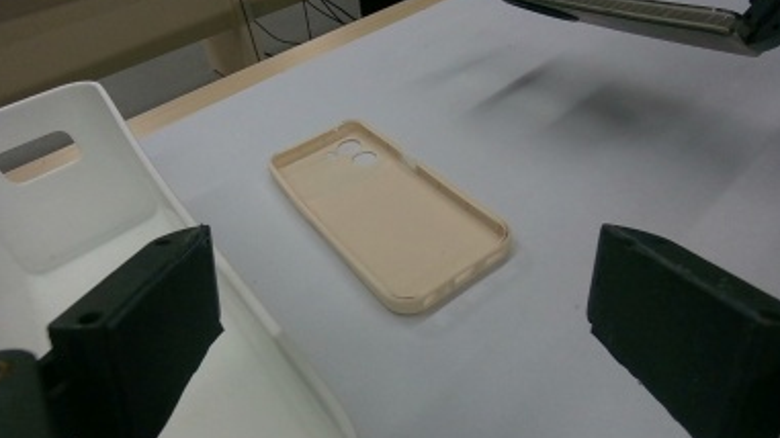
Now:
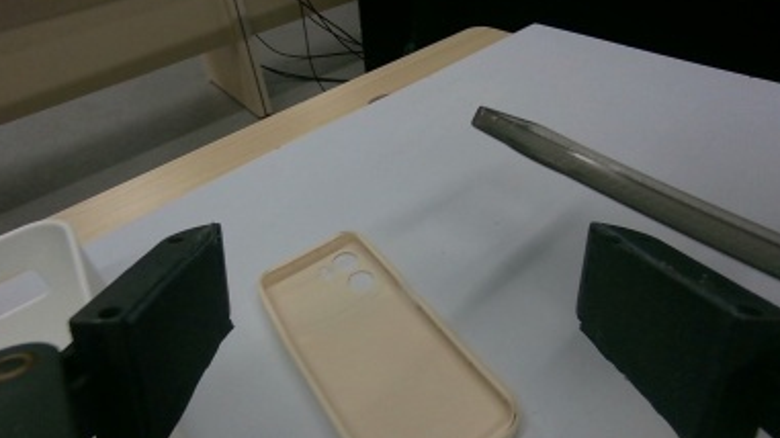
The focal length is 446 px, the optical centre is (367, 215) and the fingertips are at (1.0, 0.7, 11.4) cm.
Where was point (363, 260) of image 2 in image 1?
[366, 144]
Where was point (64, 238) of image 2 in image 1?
[97, 98]
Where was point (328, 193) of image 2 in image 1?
[331, 99]
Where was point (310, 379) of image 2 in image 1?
[321, 226]
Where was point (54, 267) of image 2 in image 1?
[88, 130]
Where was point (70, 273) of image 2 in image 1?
[103, 137]
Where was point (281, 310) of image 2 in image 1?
[293, 183]
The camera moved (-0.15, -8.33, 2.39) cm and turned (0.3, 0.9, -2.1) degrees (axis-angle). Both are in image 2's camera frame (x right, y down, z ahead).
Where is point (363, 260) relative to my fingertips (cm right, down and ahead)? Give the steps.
Match in image 1: (366, 144)
Lens distortion: small
With the camera's turn undone = (366, 144) rotated by (-0.3, -0.9, 2.1) degrees = (362, 146)
Parallax in y = 146 − 260 = -114 px
Pixels from centre = 146 − 215 = -69 px
Depth = (focal length × move down − pixels from centre × move ahead) / parallax = (446 × (-8.33) − (-69) × 2.39) / (-114) = (-3715.18 − (-164.91)) / (-114) = -3550.27 / (-114) = 31.1 cm
Right of the camera = (x − centre x) × depth / focal length = (363 − 367) × 31.1 / 446 = -0.3 cm
Down from the camera = (y − centre y) × depth / focal length = (260 − 215) × 31.1 / 446 = 3.1 cm
From the fingertips = (right, down, depth) − fingertips = (-0.3, 3.1, 31.1) − (1.0, 0.7, 11.4) = (-1.3, 2.4, 19.7) cm
Between the fingers? no
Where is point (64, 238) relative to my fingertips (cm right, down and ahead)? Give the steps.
Match in image 1: (97, 98)
Lens distortion: small
With the camera's turn undone = (97, 98) rotated by (-0.3, -0.9, 2.1) degrees = (92, 89)
Parallax in y = 89 − 238 = -149 px
Pixels from centre = 89 − 215 = -126 px
Depth = (focal length × move down − pixels from centre × move ahead) / parallax = (446 × (-8.33) − (-126) × 2.39) / (-149) = (-3715.18 − (-301.14)) / (-149) = -3414.04 / (-149) = 22.9 cm
Right of the camera ≈ -15.7 cm
Down from the camera ≈ 1.2 cm
From the fingertips = (right, down, depth) − fingertips = (-15.7, 1.2, 22.9) − (1.0, 0.7, 11.4) = (-16.7, 0.5, 11.5) cm
Between the fingers? no
